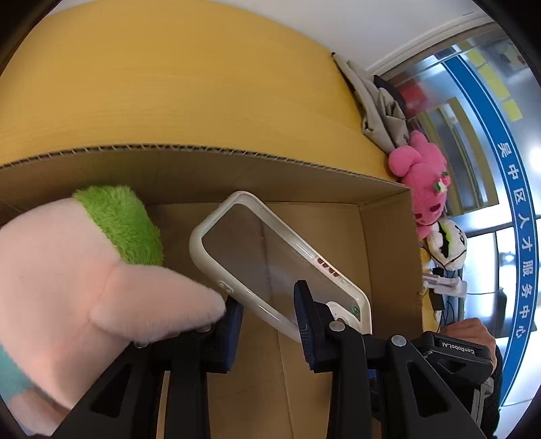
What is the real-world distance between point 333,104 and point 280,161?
0.337 m

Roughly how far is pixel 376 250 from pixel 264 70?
0.324 metres

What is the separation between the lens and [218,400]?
133 mm

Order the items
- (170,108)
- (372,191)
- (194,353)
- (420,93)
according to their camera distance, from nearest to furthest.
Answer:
(194,353) < (170,108) < (372,191) < (420,93)

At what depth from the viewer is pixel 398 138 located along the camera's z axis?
40.8cm

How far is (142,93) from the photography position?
0.152 m

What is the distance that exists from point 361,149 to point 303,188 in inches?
10.44

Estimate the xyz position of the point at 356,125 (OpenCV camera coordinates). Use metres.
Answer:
(0.188, -0.226, 0.369)

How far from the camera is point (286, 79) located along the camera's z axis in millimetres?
281

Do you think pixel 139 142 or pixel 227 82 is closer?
pixel 139 142

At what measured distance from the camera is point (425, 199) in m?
0.339

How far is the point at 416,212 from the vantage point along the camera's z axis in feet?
1.207

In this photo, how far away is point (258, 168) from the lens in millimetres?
118

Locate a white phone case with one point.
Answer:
[270,259]

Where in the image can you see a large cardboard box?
[337, 189]

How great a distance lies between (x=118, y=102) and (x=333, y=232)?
0.920 ft

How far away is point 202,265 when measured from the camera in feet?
0.303

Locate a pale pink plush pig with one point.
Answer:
[67,286]

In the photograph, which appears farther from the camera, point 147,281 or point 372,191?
point 372,191

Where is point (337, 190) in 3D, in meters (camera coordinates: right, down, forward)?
(0.067, -0.040, 0.190)
